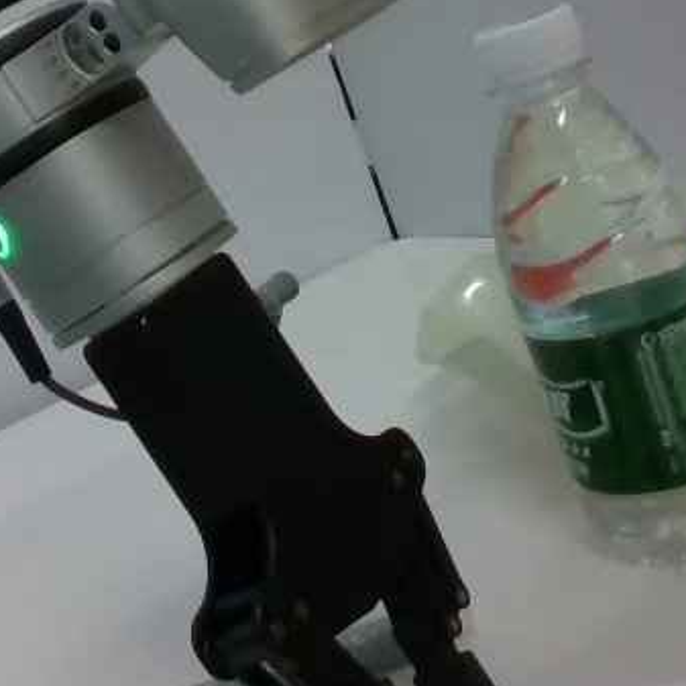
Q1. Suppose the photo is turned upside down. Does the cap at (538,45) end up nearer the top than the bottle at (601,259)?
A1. No

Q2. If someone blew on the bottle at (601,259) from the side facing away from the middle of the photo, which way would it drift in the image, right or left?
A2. Left

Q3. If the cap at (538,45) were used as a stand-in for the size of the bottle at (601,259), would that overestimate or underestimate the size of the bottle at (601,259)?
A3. Underestimate

